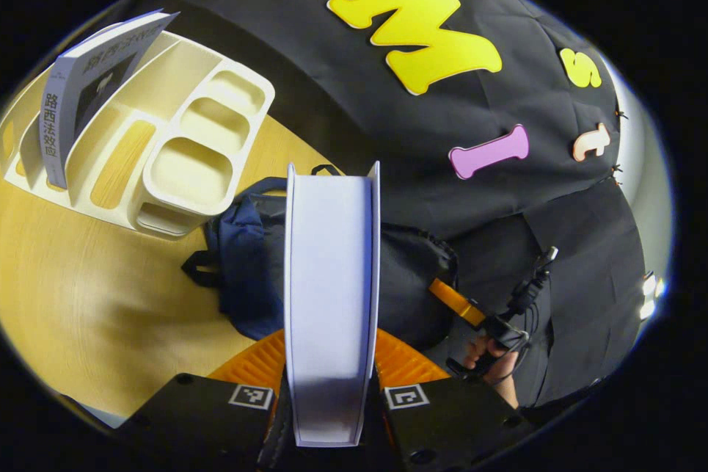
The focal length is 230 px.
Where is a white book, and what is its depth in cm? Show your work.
Location: (331, 214)
Edge pixels: (283, 303), (377, 305)
Apparent span = sqrt((377 - 283)^2 + (305 - 303)^2) = 94 px
Real span: about 4.1 cm
Depth = focal length * real span / apparent span = 230 * 4.1 / 94 = 10.0 cm
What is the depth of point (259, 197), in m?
0.373
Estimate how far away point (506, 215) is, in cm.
73.2
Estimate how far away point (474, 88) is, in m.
0.394
